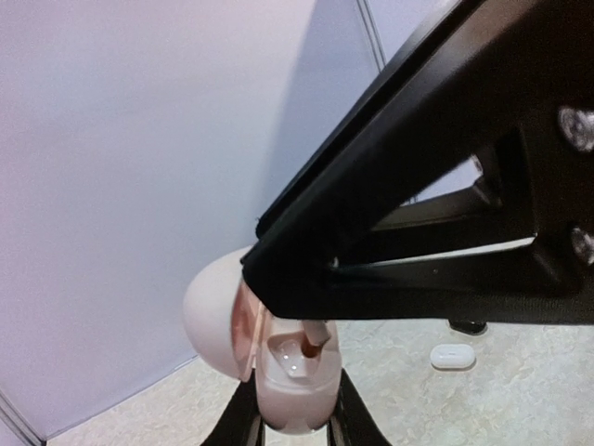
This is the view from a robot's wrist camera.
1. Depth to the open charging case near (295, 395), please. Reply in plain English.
The open charging case near (295, 395) sits about 2.4 in away.
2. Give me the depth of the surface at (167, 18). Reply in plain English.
19.7 in, roughly.
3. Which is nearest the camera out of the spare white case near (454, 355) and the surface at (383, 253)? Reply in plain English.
Pretty sure it's the surface at (383, 253).
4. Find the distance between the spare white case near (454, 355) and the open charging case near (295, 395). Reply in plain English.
Approximately 16.5 in.
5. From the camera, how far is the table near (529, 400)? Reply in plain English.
About 10.8 in.
